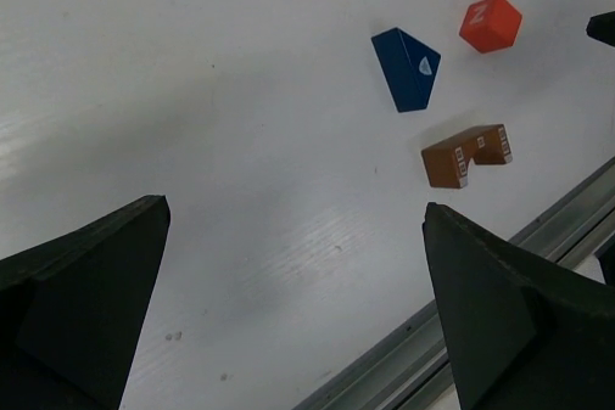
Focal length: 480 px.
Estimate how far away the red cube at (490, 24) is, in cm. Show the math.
True size ≈ 4.5 cm
Opposite edges: (471, 5), (512, 46)
Apparent size = sqrt((512 - 471)^2 + (46 - 5)^2) = 58 px
Distance from the camera = focal length * true size / apparent size = 480 * 4.5 / 58 = 37.2 cm
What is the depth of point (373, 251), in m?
0.328
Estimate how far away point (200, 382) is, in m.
0.269
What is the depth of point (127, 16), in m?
0.254
